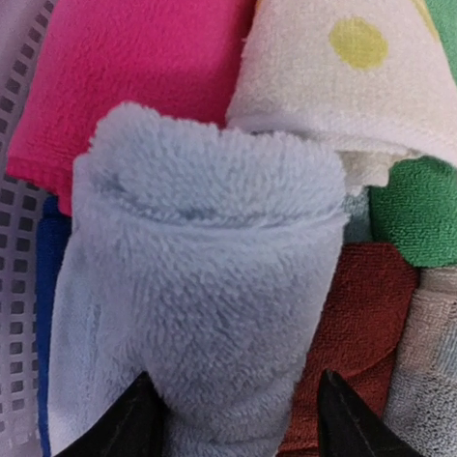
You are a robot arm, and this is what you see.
Distance, please: fingertips to the pale blue towel located at <204, 249>. Use centimeters. Number only.
5.7
If I wanted my jaws lined up with the dark blue cloth located at <55, 225>, how far would I slide sideways, in centimeters?
left by 8.1
Moving forward 2 cm along where it's aimed, does the hand stay short of the dark blue cloth located at <55, 225>? (Y/N)
Y
